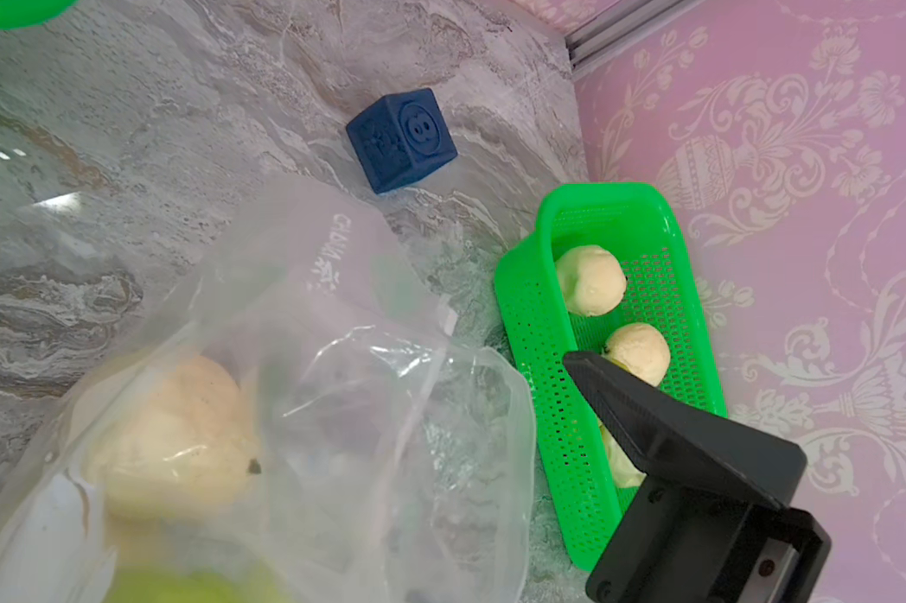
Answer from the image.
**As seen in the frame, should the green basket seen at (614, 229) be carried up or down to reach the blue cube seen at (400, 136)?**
up

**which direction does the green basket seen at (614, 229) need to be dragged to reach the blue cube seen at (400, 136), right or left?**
left

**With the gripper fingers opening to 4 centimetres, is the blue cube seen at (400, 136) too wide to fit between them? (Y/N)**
Y

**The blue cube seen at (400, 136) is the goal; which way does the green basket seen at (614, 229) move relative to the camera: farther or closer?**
closer

